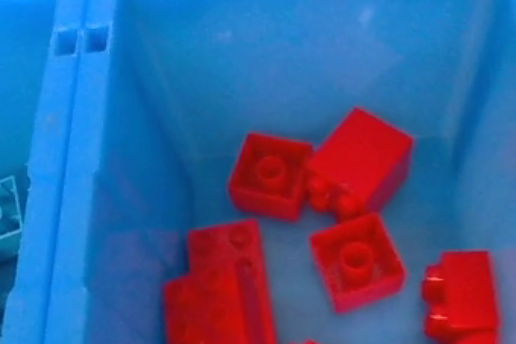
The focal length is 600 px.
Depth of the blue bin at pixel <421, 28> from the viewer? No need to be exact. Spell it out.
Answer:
twenty-three centimetres
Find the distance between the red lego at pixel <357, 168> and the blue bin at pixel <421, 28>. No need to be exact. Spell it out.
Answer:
six centimetres
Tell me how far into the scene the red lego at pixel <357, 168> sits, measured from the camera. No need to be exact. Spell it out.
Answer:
twenty-six centimetres
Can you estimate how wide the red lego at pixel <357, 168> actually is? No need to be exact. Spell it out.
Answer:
four centimetres
